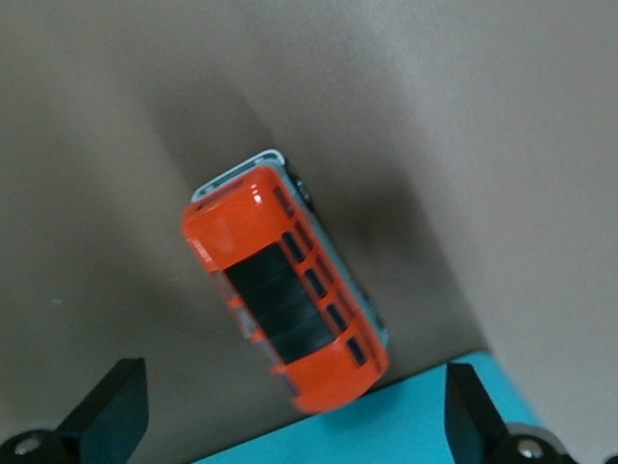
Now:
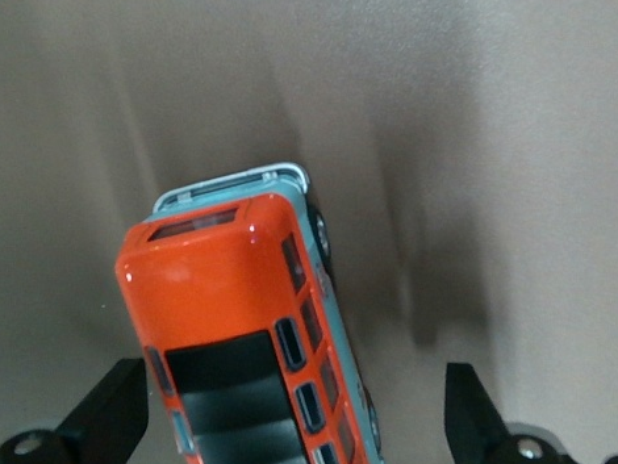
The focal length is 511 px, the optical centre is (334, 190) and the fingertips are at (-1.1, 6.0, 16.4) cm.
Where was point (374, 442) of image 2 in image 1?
[373, 316]
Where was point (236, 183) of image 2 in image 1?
[239, 170]
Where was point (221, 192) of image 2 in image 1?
[231, 177]
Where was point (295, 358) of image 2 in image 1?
[298, 255]
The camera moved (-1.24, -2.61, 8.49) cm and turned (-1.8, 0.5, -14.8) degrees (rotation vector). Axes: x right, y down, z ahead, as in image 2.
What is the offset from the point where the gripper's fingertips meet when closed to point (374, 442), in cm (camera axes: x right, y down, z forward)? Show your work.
Same point in image 1: (373, 316)
Lens distortion: small
Without the rotation = (373, 316) rotated by (1.8, -0.5, 14.8) degrees = (337, 304)
Disparity in y = 304 - 442 = -138 px
Pixels from centre = 304 - 190 = 114 px
Depth = (focal length × move down - pixels from centre × move ahead) / disparity = (511 × (-2.61) - 114 × 8.49) / (-138) = (-1333.71 - 967.86) / (-138) = -2301.57 / (-138) = 16.7 cm
Right of the camera = (x - centre x) × depth / focal length = (374 - 334) × 16.7 / 511 = 1.3 cm
Down from the camera = (y - centre y) × depth / focal length = (442 - 190) × 16.7 / 511 = 8.2 cm
From the fingertips = (right, down, depth) - fingertips = (1.3, 8.2, 16.7) - (-1.1, 6.0, 16.4) = (2.4, 2.2, 0.3) cm
Between the fingers? no
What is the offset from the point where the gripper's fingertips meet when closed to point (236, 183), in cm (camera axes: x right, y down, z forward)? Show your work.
Same point in image 1: (239, 170)
Lens distortion: small
Without the rotation = (239, 170) rotated by (1.8, -0.5, 14.8) degrees = (245, 130)
Disparity in y = 130 - 183 = -53 px
Pixels from centre = 130 - 190 = -60 px
Depth = (focal length × move down - pixels from centre × move ahead) / disparity = (511 × (-2.61) - (-60) × 8.49) / (-53) = (-1333.71 - (-509.4)) / (-53) = -824.31 / (-53) = 15.6 cm
Right of the camera = (x - centre x) × depth / focal length = (236 - 334) × 15.6 / 511 = -3.0 cm
Down from the camera = (y - centre y) × depth / focal length = (183 - 190) × 15.6 / 511 = -0.2 cm
From the fingertips = (right, down, depth) - fingertips = (-3.0, -0.2, 15.6) - (-1.1, 6.0, 16.4) = (-1.9, -6.2, -0.8) cm
Between the fingers? no
